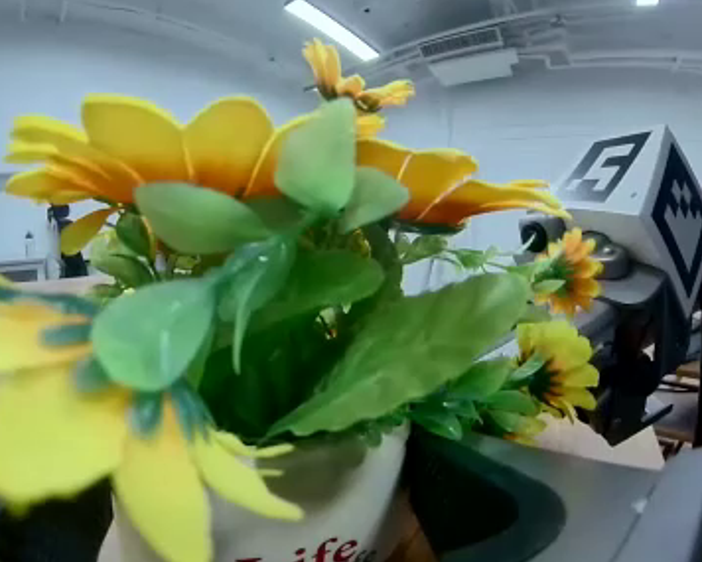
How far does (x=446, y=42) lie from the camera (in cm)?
284.7

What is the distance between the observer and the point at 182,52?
248.0cm

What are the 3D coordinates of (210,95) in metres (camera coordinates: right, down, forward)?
(-1.514, -2.208, 2.872)

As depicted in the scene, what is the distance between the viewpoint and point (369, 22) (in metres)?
2.953

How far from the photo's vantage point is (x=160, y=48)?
7.464 ft

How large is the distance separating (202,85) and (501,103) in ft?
11.880

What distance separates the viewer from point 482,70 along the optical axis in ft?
10.142

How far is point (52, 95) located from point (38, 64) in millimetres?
360

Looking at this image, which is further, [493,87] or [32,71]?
[493,87]

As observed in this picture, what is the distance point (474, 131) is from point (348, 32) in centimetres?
204.4

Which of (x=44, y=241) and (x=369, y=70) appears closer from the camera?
(x=44, y=241)

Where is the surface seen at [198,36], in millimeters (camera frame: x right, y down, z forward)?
(-1496, -2775, 2460)

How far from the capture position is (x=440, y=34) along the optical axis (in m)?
2.774

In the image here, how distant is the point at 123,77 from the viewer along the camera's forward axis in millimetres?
2047

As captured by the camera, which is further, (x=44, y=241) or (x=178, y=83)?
(x=178, y=83)

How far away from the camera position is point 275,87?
3.610 meters

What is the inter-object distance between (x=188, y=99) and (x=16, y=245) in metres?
2.373
